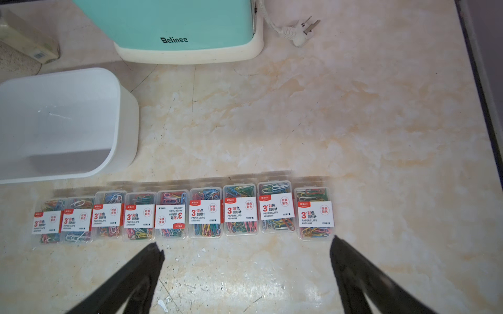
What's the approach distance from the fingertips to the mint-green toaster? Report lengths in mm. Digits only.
256

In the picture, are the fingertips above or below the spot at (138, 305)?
above

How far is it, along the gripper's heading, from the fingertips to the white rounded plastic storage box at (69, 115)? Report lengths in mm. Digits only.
275

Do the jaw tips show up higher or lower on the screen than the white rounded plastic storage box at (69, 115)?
lower

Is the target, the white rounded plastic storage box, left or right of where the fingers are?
left

